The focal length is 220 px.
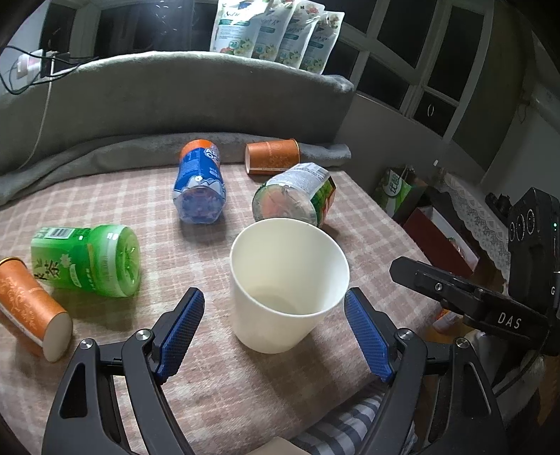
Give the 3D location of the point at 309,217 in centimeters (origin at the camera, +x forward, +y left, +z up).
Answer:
(22.9, -3.1, 1.0)

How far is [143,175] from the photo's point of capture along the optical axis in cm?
30.2

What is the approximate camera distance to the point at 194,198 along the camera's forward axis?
0.226 metres

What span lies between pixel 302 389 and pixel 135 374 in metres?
0.153

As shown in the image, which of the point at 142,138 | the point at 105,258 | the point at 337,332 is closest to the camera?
the point at 105,258

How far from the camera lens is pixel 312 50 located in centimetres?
42.4

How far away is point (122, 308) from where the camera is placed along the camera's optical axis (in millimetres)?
155

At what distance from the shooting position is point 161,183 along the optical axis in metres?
0.302

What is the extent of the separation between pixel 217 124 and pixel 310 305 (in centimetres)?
35.5

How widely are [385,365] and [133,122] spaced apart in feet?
1.428

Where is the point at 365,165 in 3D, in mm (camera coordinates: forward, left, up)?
(630, -269, 194)

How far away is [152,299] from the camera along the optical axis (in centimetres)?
17.4

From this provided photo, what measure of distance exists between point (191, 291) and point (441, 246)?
749mm

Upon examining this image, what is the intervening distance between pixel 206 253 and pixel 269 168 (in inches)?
7.47

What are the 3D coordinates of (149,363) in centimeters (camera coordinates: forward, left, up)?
(5.6, 4.6, -4.8)

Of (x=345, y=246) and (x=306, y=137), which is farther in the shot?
(x=306, y=137)

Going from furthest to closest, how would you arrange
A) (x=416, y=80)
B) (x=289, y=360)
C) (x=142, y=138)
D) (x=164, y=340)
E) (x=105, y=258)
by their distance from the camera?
(x=416, y=80) > (x=142, y=138) > (x=289, y=360) > (x=105, y=258) > (x=164, y=340)

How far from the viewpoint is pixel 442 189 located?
0.886m

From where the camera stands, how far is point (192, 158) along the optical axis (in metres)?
0.258

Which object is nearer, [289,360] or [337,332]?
[289,360]

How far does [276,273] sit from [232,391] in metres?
0.108

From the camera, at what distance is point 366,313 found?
0.287 feet
